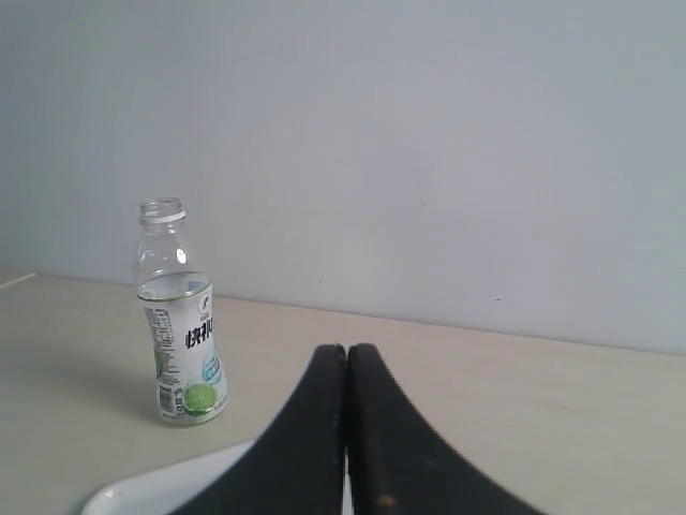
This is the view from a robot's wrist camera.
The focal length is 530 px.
camera depth of pixel [351, 136] (millimeters)	665
pixel [128, 195] range from camera (millimeters)	851
closest to lens, pixel [519, 376] or pixel [121, 17]	pixel [519, 376]
